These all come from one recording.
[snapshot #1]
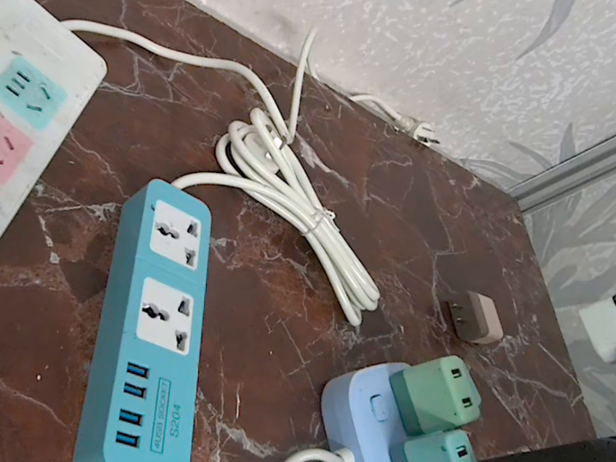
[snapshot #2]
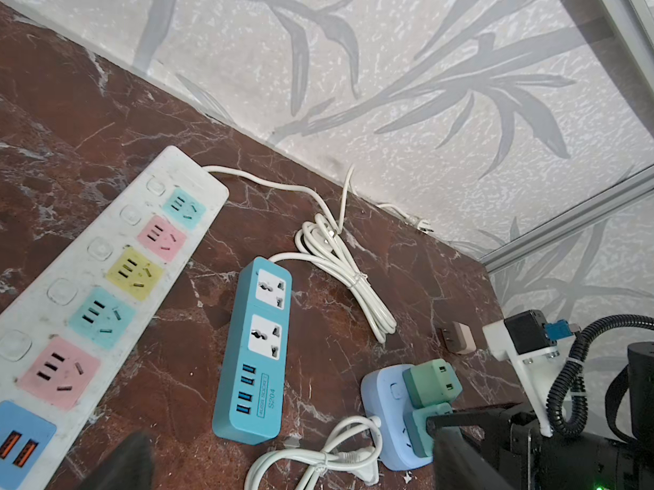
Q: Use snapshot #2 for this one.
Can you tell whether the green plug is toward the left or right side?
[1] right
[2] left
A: [1] right
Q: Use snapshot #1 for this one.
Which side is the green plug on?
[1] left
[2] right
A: [2] right
